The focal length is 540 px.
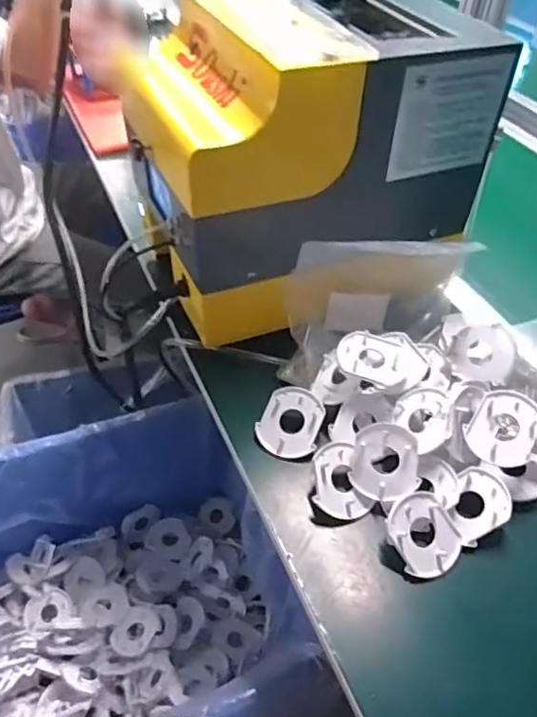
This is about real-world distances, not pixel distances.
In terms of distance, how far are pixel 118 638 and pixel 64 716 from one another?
0.376 feet

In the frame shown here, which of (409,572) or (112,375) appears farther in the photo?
(112,375)

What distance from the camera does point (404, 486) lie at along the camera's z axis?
46.9 centimetres

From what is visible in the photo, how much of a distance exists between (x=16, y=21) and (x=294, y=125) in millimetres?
659

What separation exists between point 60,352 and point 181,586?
3.544 ft

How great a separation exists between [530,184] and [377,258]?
2.758ft

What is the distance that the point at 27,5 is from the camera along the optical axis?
0.902 meters

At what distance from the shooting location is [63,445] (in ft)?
2.385

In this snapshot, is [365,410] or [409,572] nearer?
[409,572]

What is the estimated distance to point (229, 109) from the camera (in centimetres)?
50.9

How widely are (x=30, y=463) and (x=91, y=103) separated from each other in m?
0.770

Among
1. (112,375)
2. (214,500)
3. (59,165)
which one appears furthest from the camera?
(59,165)

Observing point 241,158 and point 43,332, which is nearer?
point 241,158

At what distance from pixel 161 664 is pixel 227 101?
2.265ft

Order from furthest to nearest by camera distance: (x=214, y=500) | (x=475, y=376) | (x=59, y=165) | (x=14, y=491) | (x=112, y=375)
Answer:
(x=59, y=165) > (x=112, y=375) > (x=214, y=500) > (x=14, y=491) > (x=475, y=376)

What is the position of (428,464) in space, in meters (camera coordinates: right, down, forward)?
(0.146, 0.098, 0.478)

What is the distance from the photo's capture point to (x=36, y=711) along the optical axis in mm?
661

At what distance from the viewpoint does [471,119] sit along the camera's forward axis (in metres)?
0.553

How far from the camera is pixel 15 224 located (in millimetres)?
1161

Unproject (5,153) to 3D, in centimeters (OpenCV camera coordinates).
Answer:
(-51.5, -39.5, 114.6)

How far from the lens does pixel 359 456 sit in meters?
0.481

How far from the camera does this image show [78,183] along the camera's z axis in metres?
1.472

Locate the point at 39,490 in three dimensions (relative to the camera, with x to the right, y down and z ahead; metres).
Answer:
(-0.308, 0.180, 0.728)
